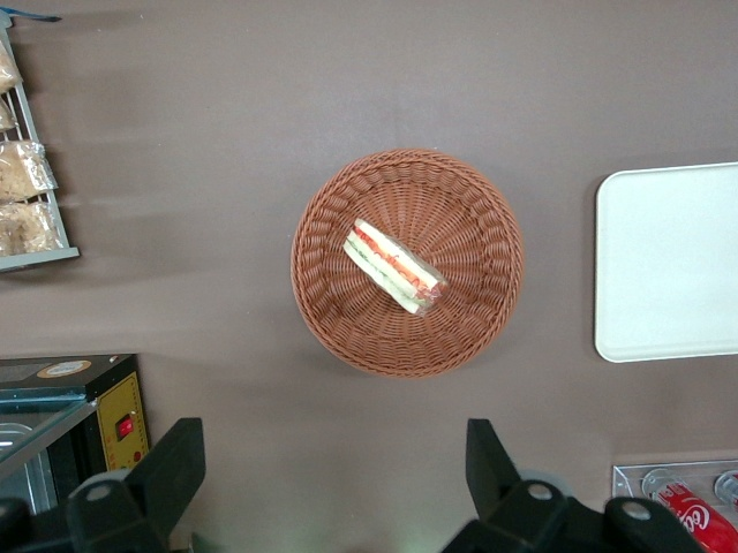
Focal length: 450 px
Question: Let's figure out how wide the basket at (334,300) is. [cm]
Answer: 29.1 cm

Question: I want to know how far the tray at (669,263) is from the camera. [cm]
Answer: 61.2 cm

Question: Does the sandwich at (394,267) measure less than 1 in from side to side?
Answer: nope

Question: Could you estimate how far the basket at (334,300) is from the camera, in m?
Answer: 0.615 m

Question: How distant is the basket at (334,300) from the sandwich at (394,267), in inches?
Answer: 5.1 in

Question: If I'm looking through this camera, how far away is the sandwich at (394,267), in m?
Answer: 0.519 m

